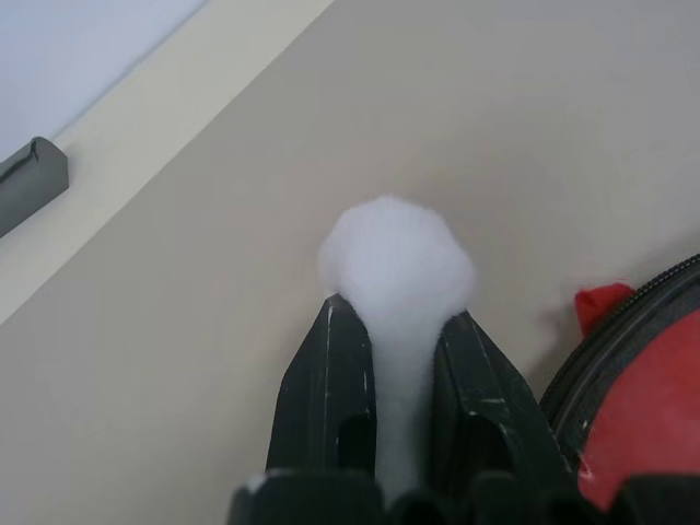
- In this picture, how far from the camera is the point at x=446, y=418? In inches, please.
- I'd estimate 2.6 in.
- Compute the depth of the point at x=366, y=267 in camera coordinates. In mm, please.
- 82 mm from the camera.
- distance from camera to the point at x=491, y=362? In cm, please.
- 6.9 cm or so.
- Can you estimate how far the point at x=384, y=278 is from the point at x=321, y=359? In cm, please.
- I'd say 2.0 cm.
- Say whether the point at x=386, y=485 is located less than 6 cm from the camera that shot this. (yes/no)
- No.
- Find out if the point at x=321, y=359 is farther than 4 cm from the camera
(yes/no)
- Yes.
